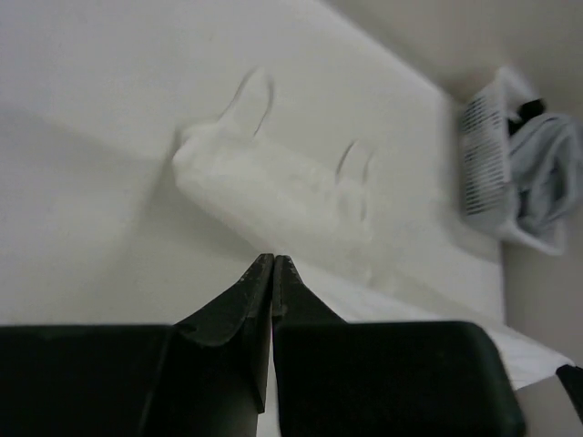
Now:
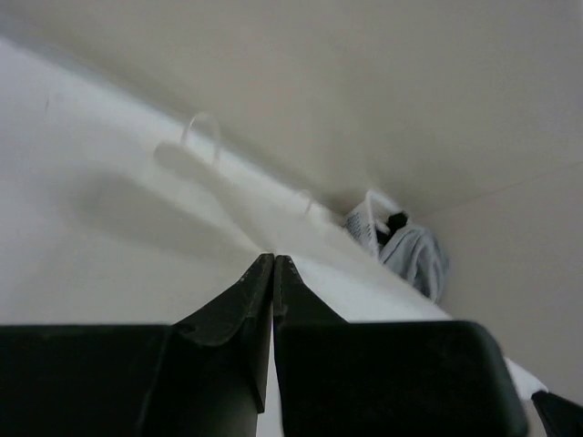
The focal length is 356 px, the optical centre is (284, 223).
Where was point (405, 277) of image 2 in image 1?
[535, 173]
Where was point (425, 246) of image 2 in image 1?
[568, 137]
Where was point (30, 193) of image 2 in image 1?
[151, 21]
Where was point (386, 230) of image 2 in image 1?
[517, 119]
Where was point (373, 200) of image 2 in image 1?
[504, 81]
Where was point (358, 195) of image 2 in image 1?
[486, 75]
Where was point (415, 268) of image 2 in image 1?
[551, 162]
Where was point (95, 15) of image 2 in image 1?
out of view
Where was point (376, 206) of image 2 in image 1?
[508, 89]
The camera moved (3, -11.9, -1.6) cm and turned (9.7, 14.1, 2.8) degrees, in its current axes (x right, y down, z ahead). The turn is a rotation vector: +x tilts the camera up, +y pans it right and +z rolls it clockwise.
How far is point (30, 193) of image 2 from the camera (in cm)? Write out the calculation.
In image 1: (151, 21)
Lens distortion: small
Without the rotation = (151, 21) rotated by (-9.7, -14.1, -2.8) degrees = (46, 83)
Disparity in y = 83 − 193 = -110 px
Pixels from centre = 83 − 223 = -140 px
Depth = (focal length × move down − pixels from centre × move ahead) ÷ disparity = (356 × (-11.9) − (-140) × (-1.6)) ÷ (-110) = (-4236.4 − 224) ÷ (-110) = -4460.4 ÷ (-110) = 40.5 cm
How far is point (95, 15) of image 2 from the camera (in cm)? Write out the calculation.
In image 1: out of view, so can't triangulate
Depth ≈ 43.8 cm
